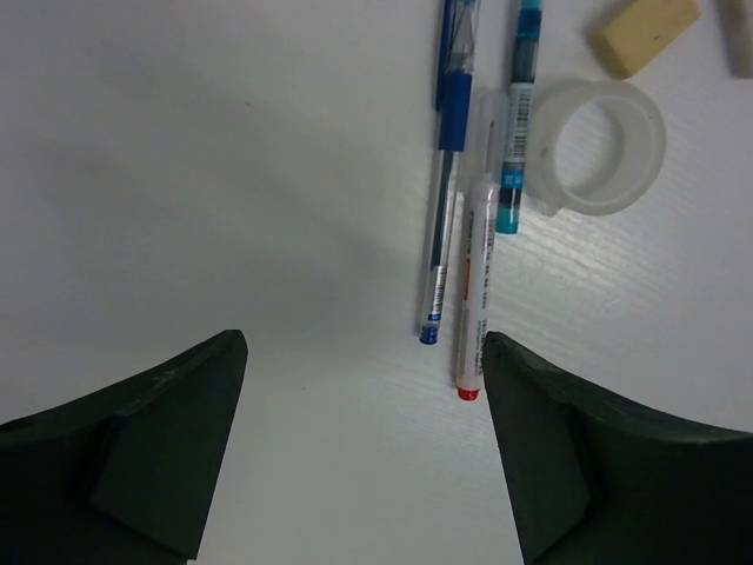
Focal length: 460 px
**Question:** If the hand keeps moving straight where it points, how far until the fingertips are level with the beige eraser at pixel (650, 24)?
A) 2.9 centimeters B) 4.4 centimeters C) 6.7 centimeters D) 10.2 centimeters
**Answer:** D) 10.2 centimeters

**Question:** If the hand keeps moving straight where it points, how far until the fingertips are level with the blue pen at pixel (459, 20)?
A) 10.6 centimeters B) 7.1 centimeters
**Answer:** A) 10.6 centimeters

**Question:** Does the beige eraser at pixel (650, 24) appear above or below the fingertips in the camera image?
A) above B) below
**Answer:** A) above

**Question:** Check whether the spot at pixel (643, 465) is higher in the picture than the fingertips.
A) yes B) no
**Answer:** B) no

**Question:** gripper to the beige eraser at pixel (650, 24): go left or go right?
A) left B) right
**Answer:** B) right

